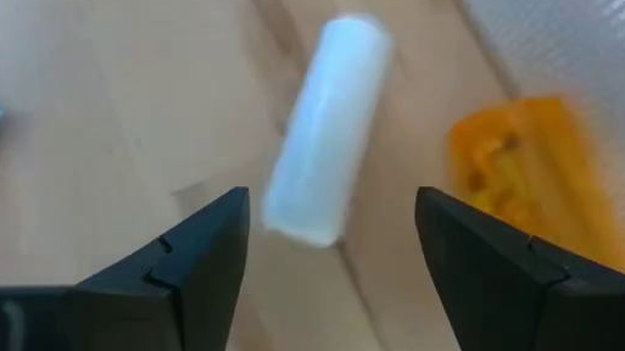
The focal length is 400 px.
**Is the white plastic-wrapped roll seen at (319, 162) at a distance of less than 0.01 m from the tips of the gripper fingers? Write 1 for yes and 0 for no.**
0

